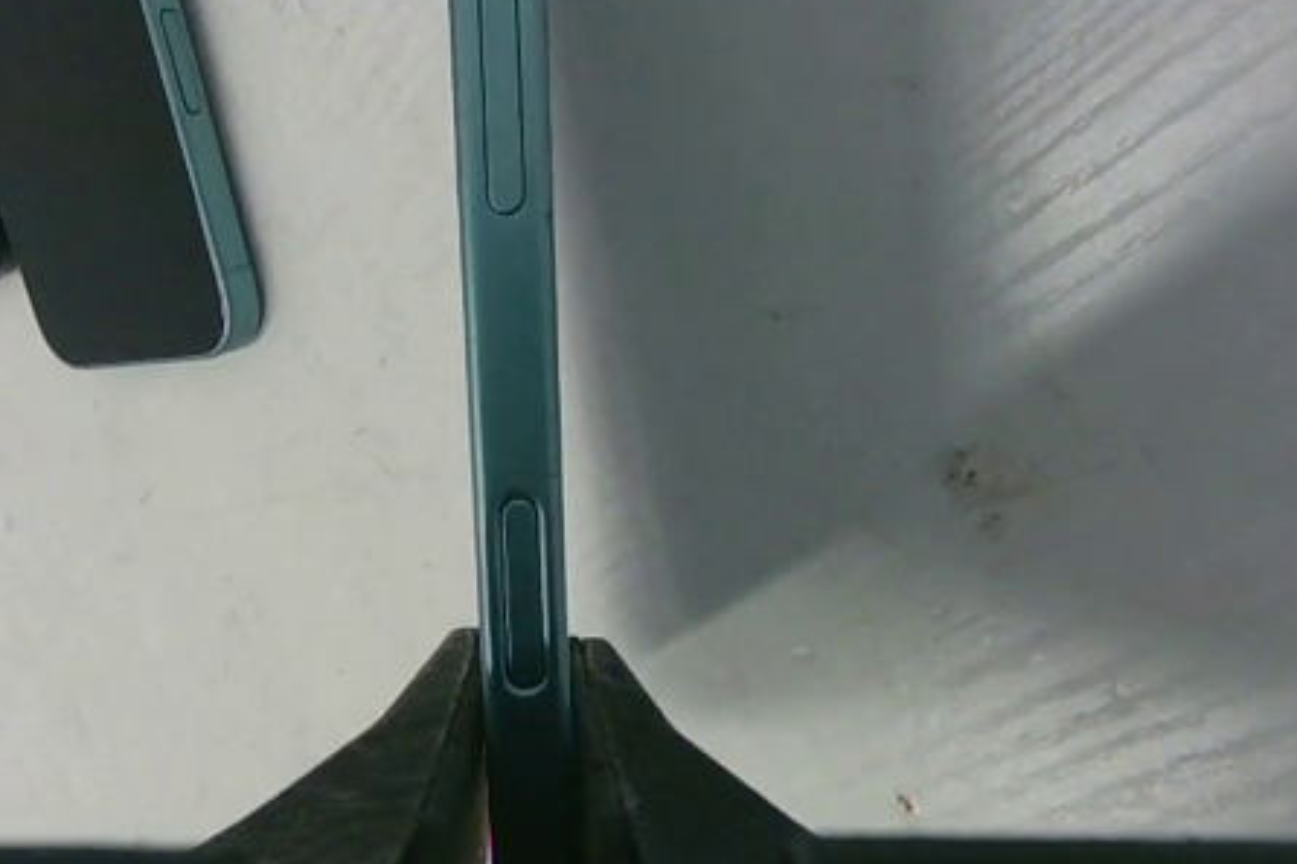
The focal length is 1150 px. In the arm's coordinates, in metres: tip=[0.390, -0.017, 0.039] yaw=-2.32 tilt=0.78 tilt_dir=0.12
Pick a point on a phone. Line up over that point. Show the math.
Phone: pixel (510, 260)
Where the gripper would land: (672, 567)
Error right in the picture ≈ 0.013 m (measured parallel to the ground, though from here the point appears left of the landing spot)
Error up in the picture ≈ 0.056 m
Picture right, in the arm's axes = (cos(yaw), sin(yaw)) = (cos(-2.32), sin(-2.32)) = (-0.681, -0.732)
Picture up, in the arm's axes = (-sin(yaw), cos(yaw)) = (0.732, -0.681)
Move = error right × picture right + error up × picture up = 0.013 × (-0.681, -0.732) + 0.056 × (0.732, -0.681) = (0.032, -0.048) m
New position = tip + move = (0.390, -0.017) + (0.032, -0.048) = (0.422, -0.065) m
Distance to move = √(0.032² + (-0.048)²) = 0.058 m
Lined up before the move (within 0.02 m)? 0.058 ≥ 0.02, so no
